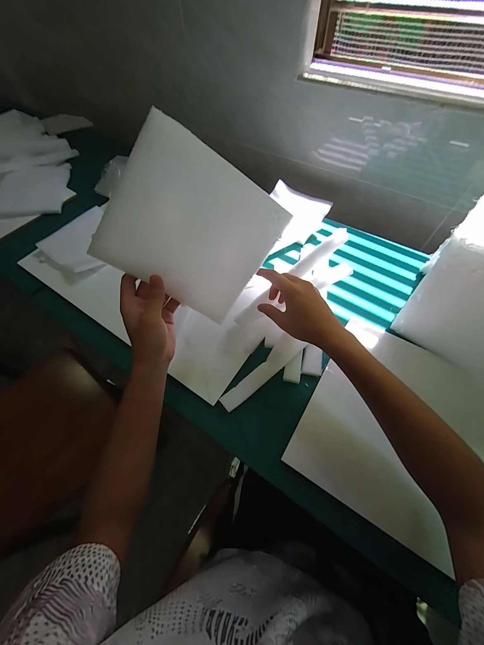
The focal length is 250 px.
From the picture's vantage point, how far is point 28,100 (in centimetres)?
129.2

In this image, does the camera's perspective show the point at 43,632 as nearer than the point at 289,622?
Yes

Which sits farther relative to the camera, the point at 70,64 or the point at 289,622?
the point at 70,64

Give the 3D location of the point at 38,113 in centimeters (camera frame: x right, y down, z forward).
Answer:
(-110.6, -113.7, 133.5)

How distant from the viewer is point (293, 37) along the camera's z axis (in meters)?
0.547

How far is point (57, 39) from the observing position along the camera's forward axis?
4.035ft

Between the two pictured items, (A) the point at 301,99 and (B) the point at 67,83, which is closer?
(A) the point at 301,99

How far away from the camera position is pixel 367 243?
607mm

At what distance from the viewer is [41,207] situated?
31.00 inches

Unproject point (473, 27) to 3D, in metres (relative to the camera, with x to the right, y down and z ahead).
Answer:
(0.506, -0.647, 0.538)

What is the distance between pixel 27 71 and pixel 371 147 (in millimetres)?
1713

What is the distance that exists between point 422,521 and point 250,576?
241 millimetres

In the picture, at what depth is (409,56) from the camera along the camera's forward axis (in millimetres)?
613

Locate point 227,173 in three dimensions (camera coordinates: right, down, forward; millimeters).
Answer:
(-16, -162, 267)

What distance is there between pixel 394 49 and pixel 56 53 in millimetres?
1640

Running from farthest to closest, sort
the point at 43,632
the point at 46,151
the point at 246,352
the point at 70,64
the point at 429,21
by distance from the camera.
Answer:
the point at 70,64 > the point at 46,151 > the point at 429,21 > the point at 246,352 > the point at 43,632

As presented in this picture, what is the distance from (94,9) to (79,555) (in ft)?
6.565

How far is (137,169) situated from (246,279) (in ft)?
0.551

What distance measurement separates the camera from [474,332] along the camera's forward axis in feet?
1.202

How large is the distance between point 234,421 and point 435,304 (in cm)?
36.3

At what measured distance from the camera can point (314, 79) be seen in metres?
0.575

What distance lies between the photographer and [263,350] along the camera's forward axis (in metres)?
0.448

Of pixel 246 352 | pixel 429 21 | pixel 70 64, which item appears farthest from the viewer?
pixel 70 64
